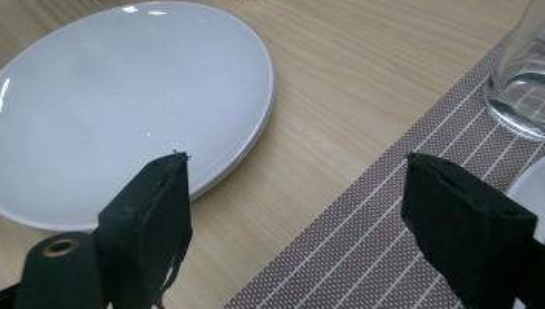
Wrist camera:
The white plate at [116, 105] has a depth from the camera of 24.1 cm.
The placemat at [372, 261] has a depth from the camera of 17.3 cm.
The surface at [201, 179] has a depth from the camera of 18.2 cm.
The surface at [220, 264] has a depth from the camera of 17.7 cm.
